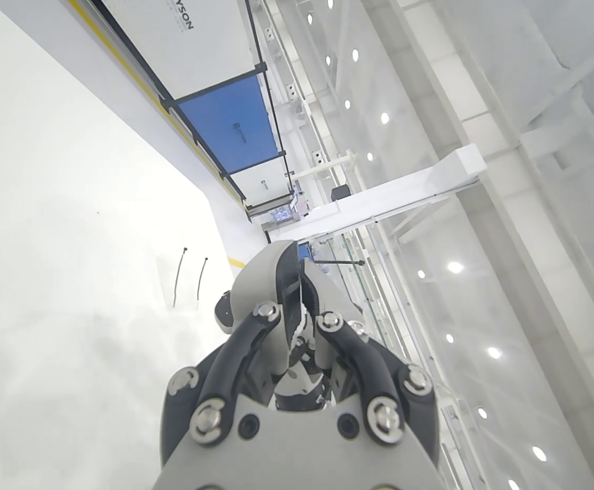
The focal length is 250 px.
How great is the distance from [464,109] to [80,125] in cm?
308.7

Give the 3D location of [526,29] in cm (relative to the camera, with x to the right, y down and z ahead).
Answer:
(184.0, -173.4, 183.7)

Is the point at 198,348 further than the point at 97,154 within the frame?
Yes

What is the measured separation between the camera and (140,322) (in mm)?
313

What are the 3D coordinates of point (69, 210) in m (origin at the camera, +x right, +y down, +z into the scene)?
(-0.251, -0.039, 0.261)

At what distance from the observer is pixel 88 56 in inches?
51.45

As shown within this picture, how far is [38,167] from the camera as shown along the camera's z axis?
23.6 centimetres

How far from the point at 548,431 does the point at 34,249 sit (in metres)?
4.362

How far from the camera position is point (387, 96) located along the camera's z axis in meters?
3.517

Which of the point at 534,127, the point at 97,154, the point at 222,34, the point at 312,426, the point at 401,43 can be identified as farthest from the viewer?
the point at 401,43

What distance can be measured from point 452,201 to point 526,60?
1543 millimetres

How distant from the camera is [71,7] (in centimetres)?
123.4

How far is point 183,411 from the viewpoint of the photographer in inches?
2.57

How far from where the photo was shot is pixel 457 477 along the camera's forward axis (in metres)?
4.008

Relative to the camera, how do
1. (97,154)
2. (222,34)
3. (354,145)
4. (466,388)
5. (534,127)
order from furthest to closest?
1. (354,145)
2. (466,388)
3. (534,127)
4. (222,34)
5. (97,154)

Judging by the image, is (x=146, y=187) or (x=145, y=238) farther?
(x=146, y=187)

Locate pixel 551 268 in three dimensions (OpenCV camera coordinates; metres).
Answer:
(2.318, 0.207, 2.128)

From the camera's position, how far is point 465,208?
2959mm

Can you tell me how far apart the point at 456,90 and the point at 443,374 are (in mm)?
4418

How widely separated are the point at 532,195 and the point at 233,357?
3163 millimetres

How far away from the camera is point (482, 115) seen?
239.0 centimetres

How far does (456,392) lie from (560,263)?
3061 mm

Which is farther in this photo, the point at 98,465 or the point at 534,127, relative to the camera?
the point at 534,127
